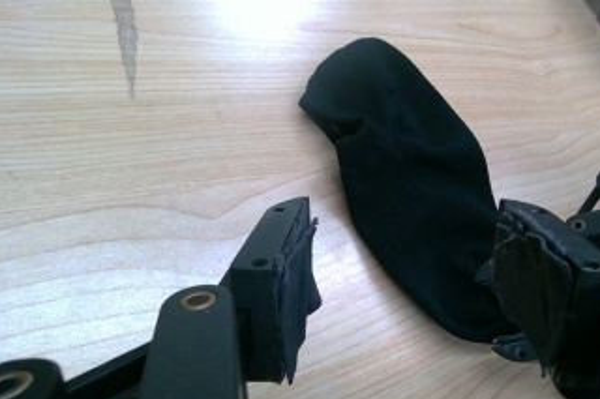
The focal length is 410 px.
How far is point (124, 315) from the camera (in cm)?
14.5
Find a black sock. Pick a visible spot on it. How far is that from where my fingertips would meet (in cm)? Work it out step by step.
Where the fingertips would meet: pixel (400, 248), depth: about 11.2 cm
Black sock: pixel (407, 188), depth: about 19.3 cm
Ahead = object depth - fingertip depth = 19.3 - 11.2 = 8.1 cm
Right of the fingertips: about 1.1 cm
Down from the fingertips: about -2.4 cm
Distance = sqrt(ahead^2 + right^2 + down^2) = sqrt(8.1^2 + 1.1^2 + (-2.4)^2) = 8.5 cm
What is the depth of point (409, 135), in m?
0.20
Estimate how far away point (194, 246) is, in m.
0.16
